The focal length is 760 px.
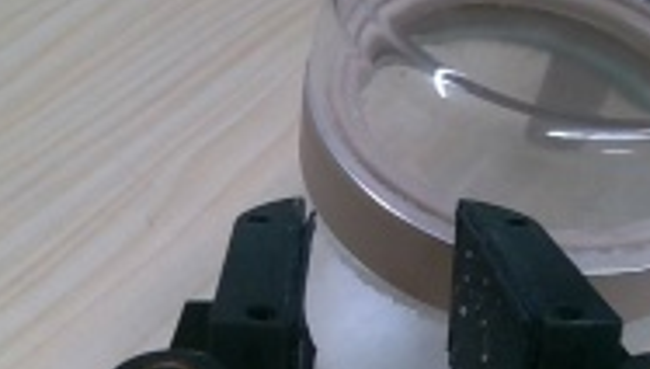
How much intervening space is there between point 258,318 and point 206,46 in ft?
0.718

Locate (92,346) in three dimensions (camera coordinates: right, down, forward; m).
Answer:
(-0.062, 0.043, 0.199)

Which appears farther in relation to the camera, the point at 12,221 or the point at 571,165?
the point at 12,221

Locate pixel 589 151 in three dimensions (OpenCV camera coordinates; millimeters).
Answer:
(40, -5, 114)

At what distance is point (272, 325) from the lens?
7.9cm

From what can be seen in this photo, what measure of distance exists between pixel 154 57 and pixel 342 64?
17.3 centimetres

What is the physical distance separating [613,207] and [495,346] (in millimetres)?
43

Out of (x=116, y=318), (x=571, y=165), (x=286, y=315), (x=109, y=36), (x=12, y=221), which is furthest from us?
(x=109, y=36)

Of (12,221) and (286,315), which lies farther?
(12,221)

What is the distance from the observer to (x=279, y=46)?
0.952 feet

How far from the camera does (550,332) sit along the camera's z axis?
0.076m

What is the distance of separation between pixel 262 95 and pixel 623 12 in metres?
0.150

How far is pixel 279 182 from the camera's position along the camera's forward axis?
0.243 m

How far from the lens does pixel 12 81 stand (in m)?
0.270

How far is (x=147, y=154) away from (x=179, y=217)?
0.096 feet

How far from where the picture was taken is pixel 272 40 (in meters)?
0.293

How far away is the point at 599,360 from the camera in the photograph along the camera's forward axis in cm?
7.7

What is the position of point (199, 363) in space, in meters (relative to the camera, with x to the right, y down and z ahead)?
(-0.013, 0.018, 0.074)

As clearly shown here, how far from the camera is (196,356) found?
0.076 metres

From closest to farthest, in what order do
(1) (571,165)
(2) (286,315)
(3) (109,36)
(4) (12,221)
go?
(2) (286,315) → (1) (571,165) → (4) (12,221) → (3) (109,36)

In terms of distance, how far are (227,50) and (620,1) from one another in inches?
6.70

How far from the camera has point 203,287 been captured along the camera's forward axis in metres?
0.213
